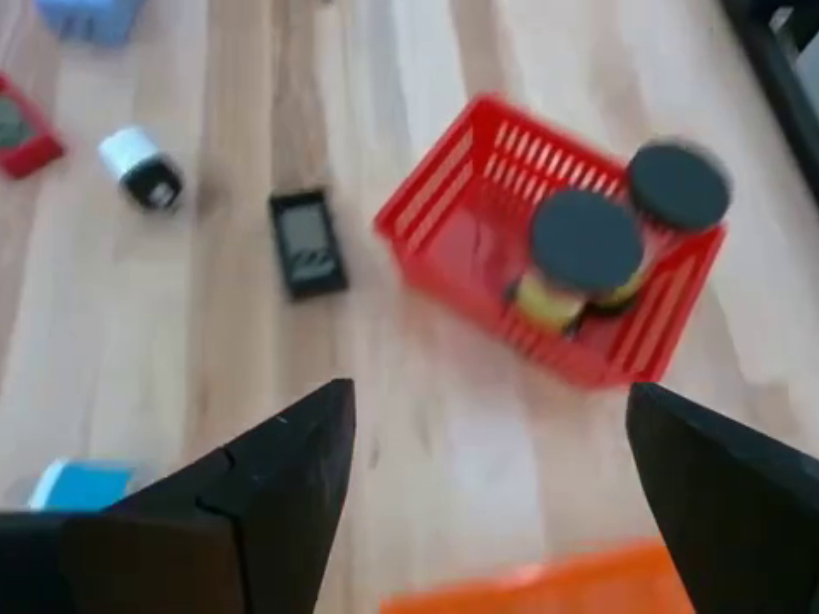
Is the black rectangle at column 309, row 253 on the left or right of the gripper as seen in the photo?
left

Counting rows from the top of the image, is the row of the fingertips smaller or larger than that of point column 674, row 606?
smaller

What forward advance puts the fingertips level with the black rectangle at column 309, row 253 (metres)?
0.203

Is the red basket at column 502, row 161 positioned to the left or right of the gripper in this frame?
right

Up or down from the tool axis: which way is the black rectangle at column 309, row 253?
down

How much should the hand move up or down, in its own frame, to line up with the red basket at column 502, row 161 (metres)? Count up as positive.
0.022

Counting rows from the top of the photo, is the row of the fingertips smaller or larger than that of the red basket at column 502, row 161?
larger

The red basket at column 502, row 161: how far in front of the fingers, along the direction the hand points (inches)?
9.8

